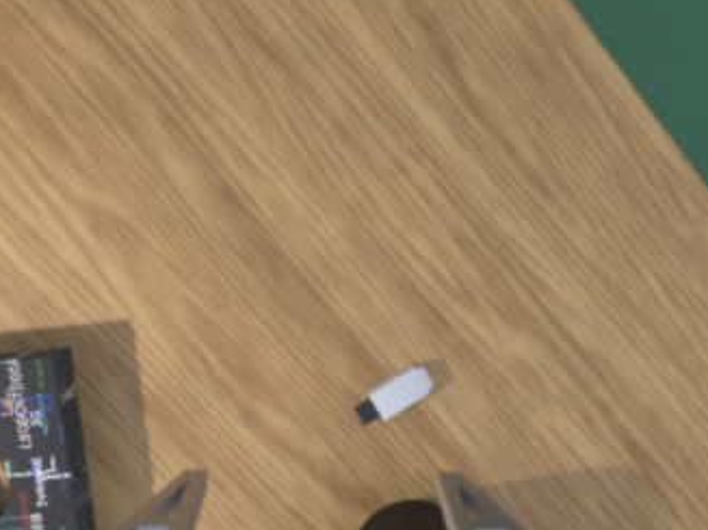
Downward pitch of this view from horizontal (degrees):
84
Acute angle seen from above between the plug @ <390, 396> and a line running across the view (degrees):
31
